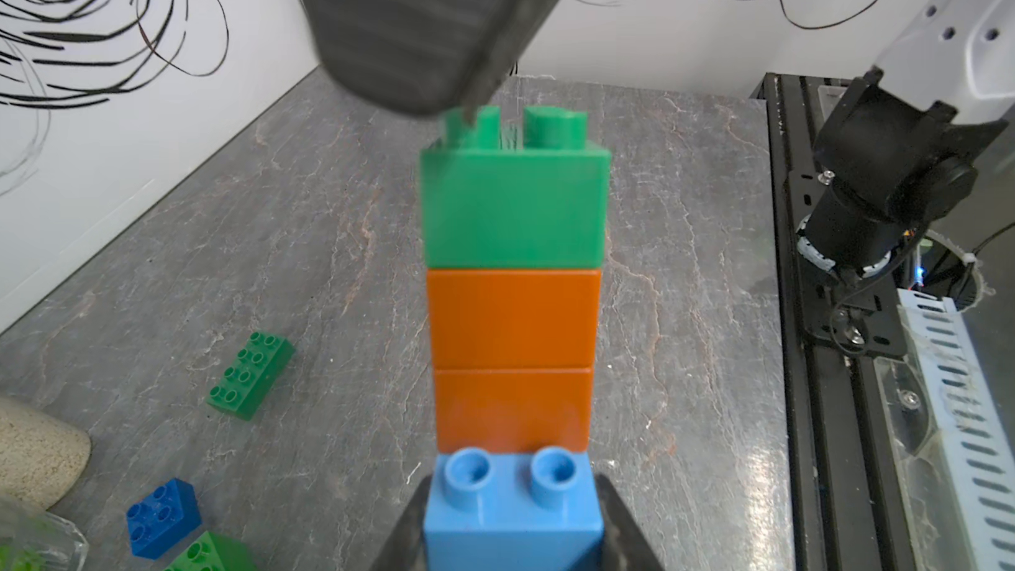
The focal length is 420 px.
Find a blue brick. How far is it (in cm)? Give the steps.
Position in the image: (514, 524)
Edges: (423, 528), (602, 526)
Span in the image = √((602 - 423)² + (528 - 526)²) = 179 px
Real span ≈ 3.2 cm
Distance = focal length · real span / span in the image = 420 · 3.2 / 179 = 7.5 cm
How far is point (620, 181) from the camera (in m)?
0.476
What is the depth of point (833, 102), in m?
0.522
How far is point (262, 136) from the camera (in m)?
0.605
